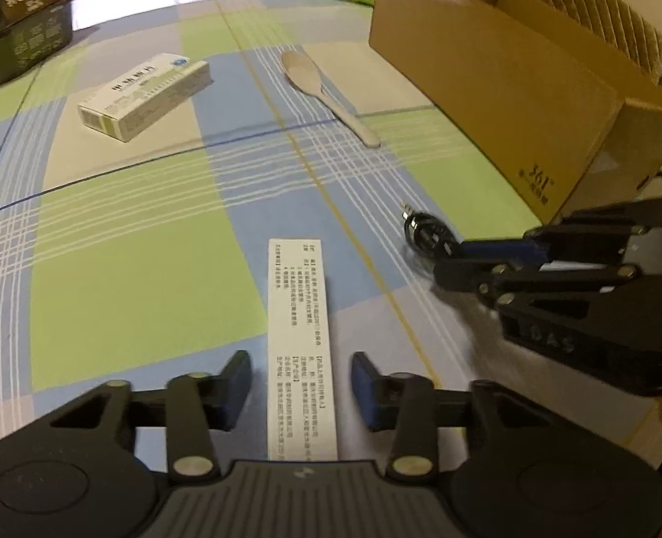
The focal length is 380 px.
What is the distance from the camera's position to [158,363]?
176 millimetres

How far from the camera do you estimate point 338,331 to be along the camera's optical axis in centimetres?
20.0

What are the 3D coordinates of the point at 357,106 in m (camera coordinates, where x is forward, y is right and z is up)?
(0.333, 0.027, 0.154)

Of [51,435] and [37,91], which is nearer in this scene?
[51,435]

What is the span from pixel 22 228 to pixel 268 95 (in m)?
0.249

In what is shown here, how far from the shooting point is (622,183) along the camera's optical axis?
262mm

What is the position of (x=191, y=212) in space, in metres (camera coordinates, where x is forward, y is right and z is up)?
(0.237, -0.093, 0.038)

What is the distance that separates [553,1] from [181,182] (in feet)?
3.113

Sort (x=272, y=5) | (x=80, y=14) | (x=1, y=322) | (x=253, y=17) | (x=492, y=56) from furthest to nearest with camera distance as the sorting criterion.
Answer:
(x=80, y=14) > (x=272, y=5) > (x=253, y=17) > (x=492, y=56) > (x=1, y=322)

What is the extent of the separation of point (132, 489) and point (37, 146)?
359 mm

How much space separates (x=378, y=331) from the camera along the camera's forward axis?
0.665 ft

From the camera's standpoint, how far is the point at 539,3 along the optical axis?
0.347 meters

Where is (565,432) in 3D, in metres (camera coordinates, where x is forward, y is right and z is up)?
(0.064, 0.051, -0.035)

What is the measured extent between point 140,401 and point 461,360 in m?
0.167

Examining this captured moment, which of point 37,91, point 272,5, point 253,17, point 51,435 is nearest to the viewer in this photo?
point 51,435

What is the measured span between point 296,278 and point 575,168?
214mm

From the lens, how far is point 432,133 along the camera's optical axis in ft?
1.057

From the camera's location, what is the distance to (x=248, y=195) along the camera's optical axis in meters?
0.251

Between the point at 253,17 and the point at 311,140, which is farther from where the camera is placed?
the point at 253,17

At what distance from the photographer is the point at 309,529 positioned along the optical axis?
0.153 ft

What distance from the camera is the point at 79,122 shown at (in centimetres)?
28.5

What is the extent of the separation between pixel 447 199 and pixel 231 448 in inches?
8.81

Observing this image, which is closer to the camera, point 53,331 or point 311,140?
point 53,331
